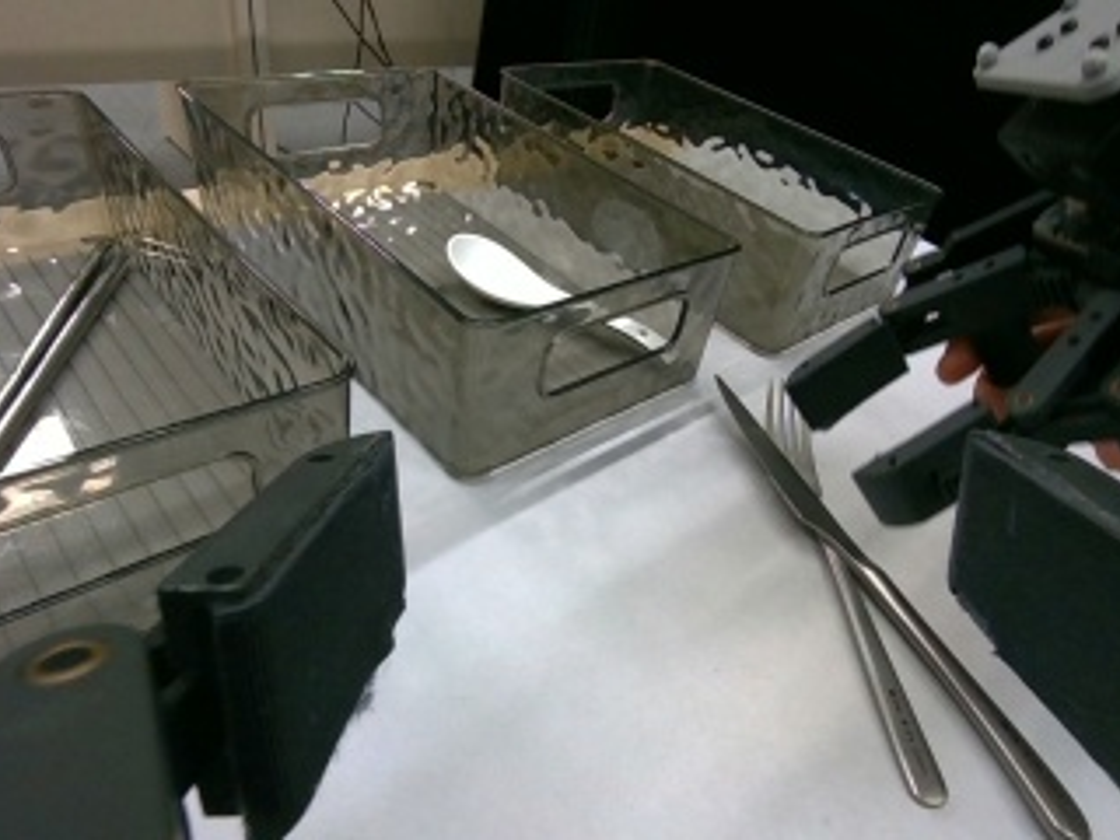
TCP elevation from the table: 14.6 centimetres
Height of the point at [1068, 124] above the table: 18.0 centimetres
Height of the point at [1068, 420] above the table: 12.4 centimetres
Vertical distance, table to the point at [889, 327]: 10.4 centimetres
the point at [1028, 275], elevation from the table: 13.4 centimetres
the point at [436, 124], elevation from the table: 5.1 centimetres
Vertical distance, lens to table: 21.8 centimetres
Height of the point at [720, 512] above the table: 0.0 centimetres
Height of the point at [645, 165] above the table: 7.0 centimetres
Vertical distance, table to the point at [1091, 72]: 19.5 centimetres
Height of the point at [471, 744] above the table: 0.0 centimetres
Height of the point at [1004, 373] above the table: 10.2 centimetres
